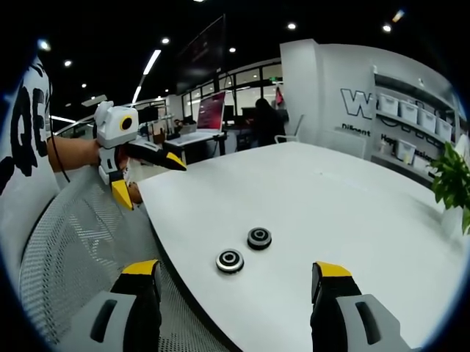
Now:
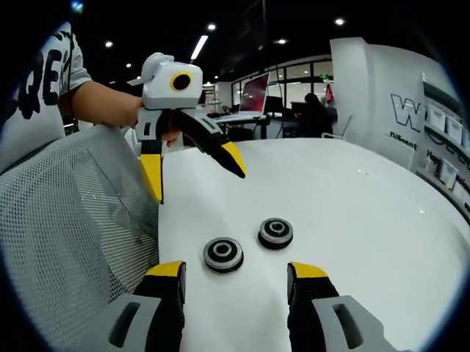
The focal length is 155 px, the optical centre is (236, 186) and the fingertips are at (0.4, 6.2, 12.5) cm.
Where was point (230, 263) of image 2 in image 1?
[237, 266]
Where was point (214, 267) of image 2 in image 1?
[225, 270]
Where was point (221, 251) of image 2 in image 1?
[228, 258]
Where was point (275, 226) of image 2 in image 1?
[258, 233]
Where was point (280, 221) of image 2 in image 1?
[261, 229]
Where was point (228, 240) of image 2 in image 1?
[230, 250]
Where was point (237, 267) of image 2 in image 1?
[241, 267]
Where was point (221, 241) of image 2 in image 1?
[226, 252]
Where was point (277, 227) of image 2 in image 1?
[259, 234]
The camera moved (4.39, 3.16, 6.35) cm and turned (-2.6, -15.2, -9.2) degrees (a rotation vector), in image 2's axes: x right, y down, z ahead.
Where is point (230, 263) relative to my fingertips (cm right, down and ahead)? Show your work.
Same point in image 1: (237, 266)
Lens distortion: small
Without the rotation = (237, 266) rotated by (2.6, 15.2, 9.2) degrees = (266, 262)
Shift in x = 266 - 230 = 36 px
Pixels from centre = 266 - 236 = 30 px
Depth = (focal length × move right - pixels from centre × move ahead) / shift = (155 × 4.39 - 30 × 6.35) / 36 = (680.45 - 190.5) / 36 = 489.95 / 36 = 13.6 cm
Right of the camera ≈ -0.6 cm
Down from the camera ≈ 7.5 cm
Offset = (right, down, depth) - fingertips = (-0.6, 7.5, 13.6) - (0.4, 6.2, 12.5) = (-1.0, 1.3, 1.1) cm
Would the fingertips close on that exact spot? maybe
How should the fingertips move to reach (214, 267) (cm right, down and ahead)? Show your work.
Same point in image 1: (225, 270)
Lens distortion: large, but it has little effect on this depth
Without the rotation = (225, 270) rotated by (2.6, 15.2, 9.2) degrees = (253, 262)
Shift in x = 253 - 214 = 39 px
Pixels from centre = 253 - 236 = 17 px
Depth = (focal length × move right - pixels from centre × move ahead) / shift = (155 × 4.39 - 17 × 6.35) / 39 = (680.45 - 107.95) / 39 = 572.5 / 39 = 14.7 cm
Right of the camera ≈ -2.4 cm
Down from the camera ≈ 8.6 cm
Offset = (right, down, depth) - fingertips = (-2.4, 8.6, 14.7) - (0.4, 6.2, 12.5) = (-2.8, 2.4, 2.2) cm
Would the fingertips close on that exact spot? no
